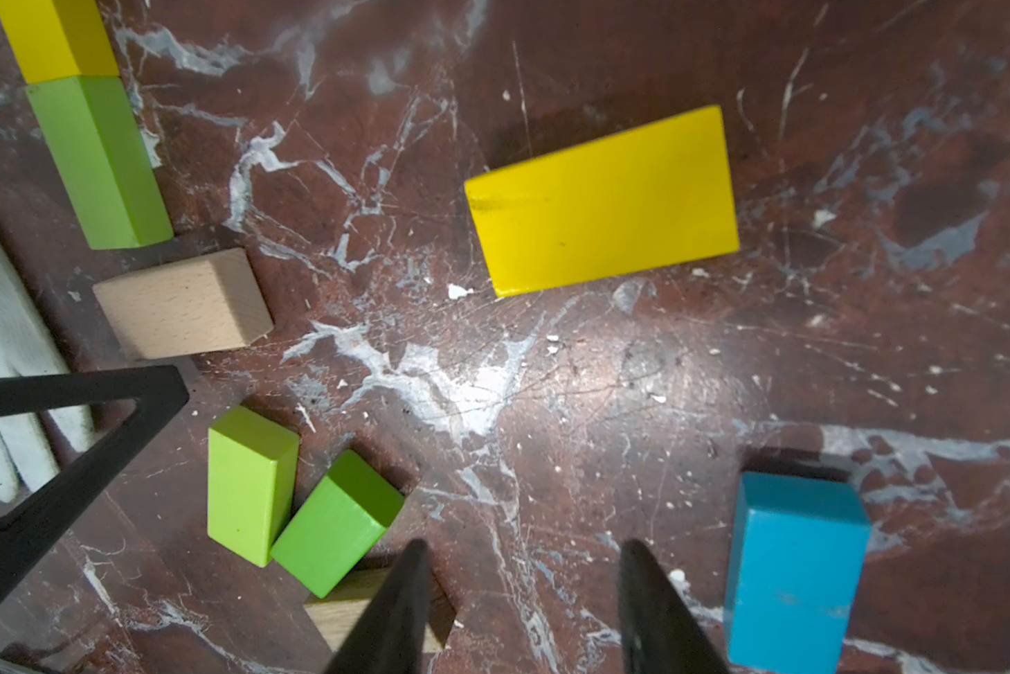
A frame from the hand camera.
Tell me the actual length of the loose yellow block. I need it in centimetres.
6.0
